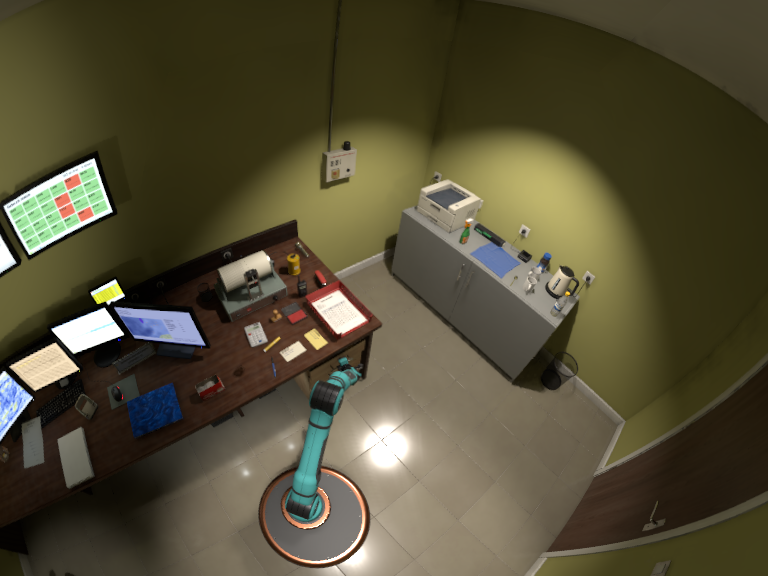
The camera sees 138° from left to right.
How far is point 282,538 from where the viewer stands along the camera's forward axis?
120.5 cm

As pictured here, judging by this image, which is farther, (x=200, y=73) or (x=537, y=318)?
(x=537, y=318)

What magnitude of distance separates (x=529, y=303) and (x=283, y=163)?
1960 mm

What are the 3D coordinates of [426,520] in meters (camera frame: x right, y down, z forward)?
(0.280, 1.532, 1.702)

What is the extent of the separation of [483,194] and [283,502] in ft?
8.851

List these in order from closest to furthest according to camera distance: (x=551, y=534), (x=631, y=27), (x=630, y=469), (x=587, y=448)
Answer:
(x=631, y=27) → (x=630, y=469) → (x=551, y=534) → (x=587, y=448)

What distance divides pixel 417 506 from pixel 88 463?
1995mm

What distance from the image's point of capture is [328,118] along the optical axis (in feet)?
6.418

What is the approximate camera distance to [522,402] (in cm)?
240.9

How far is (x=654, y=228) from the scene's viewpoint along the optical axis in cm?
157.1

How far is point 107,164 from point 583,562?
3390 millimetres

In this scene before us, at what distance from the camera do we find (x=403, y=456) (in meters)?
2.023

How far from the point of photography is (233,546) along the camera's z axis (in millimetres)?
1390

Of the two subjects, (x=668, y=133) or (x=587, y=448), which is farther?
(x=587, y=448)

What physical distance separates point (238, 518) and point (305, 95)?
2756 mm

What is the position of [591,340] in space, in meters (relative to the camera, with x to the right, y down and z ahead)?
(1.762, 0.446, 2.288)

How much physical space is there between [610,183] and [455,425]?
2.089 metres

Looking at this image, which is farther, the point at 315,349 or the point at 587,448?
the point at 587,448

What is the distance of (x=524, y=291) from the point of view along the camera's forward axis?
2185 mm

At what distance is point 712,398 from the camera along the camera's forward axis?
108.8 centimetres

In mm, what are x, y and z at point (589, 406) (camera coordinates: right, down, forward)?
(1915, 1104, 2402)

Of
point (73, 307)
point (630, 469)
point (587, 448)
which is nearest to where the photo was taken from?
point (73, 307)

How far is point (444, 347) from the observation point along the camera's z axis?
2.742m
